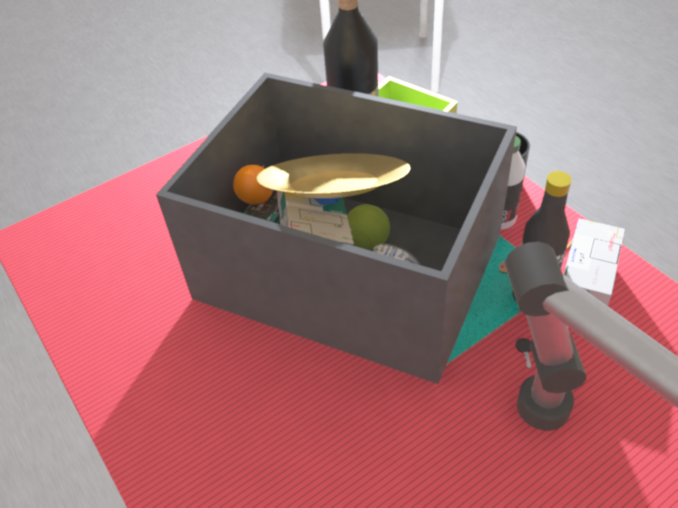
Q: Order the box at (595, 258) and point (403, 221) by distance to the camera: which is closest?
A: The box at (595, 258).
Q: Order the plate at (333, 174) and point (172, 97) by distance to the camera: which is closest?
A: The plate at (333, 174).
Q: what is distance between the plate at (333, 174) and the box at (595, 258)
[m] Round it.
A: 0.39 metres.
Q: Determine the distance from the key at (524, 349) to point (172, 97). [m] Round it.
A: 2.01 metres.
Q: What's the length of the vector from point (586, 367) to point (398, 123), in m? Round it.
A: 0.44 metres.
Q: What's the range from the camera to the key at (524, 349), in m? Round it.
A: 0.98 metres.
